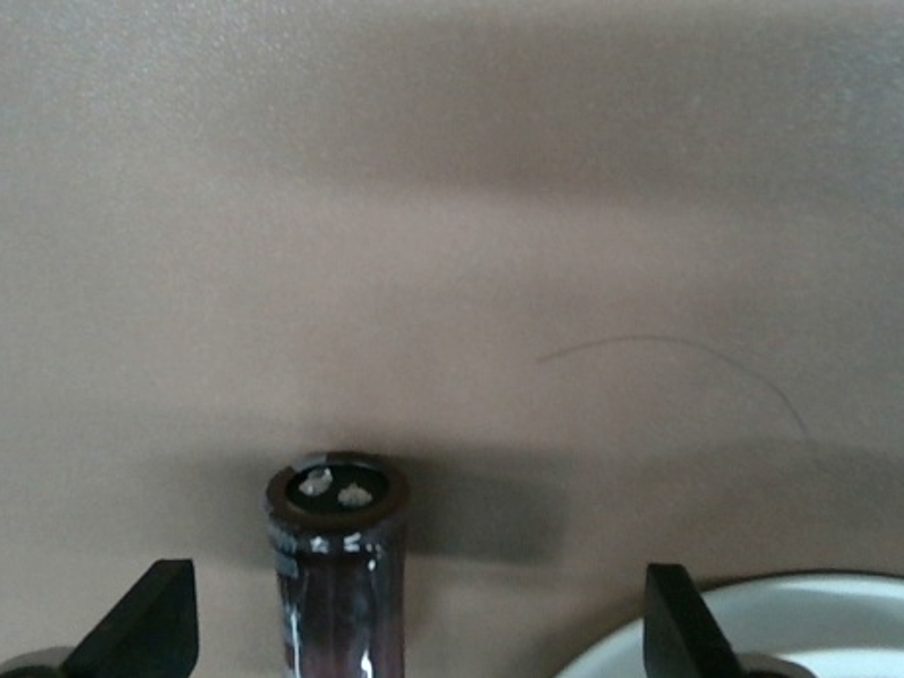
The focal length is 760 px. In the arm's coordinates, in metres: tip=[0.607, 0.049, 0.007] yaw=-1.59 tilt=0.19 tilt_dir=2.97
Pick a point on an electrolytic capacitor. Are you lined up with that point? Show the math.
Electrolytic capacitor: pixel (337, 608)
Going straight down, the gripper lands at: (425, 564)
Gap right in the picture ~ -0.015 m
Gap up in the picture ~ 0.011 m, ignoring height (the point only appears below the landing spot because of the viewpoint)
Picture right, in the arm's axes = (cos(yaw), sin(yaw)) = (cos(-1.59), sin(-1.59)) = (-0.019, -1.000)
Picture up, in the arm's axes = (-sin(yaw), cos(yaw)) = (1.000, -0.019)
Move = gap right * picture right + gap up * picture up = -0.015 * (-0.019, -1.000) + 0.011 * (1.000, -0.019) = (0.011, 0.015) m
New position = tip + move = (0.607, 0.049) + (0.011, 0.015) = (0.618, 0.064) m
Length of the move = sqrt(0.011**2 + 0.015**2) = 0.019 m
Lined up (within 0.02 m)? 0.019 < 0.02, so yes
